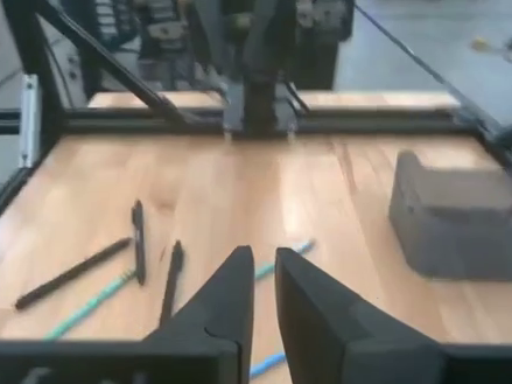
Q1. If horizontal pixel positions are counted from the image's right edge, is the teal pencil at pixel (127, 276)'s value smaller or larger than the gripper's?
A1. larger

Q2. Which half of a mirrored copy of this photo contains the black pen at pixel (114, 249), left or right?
A2. right

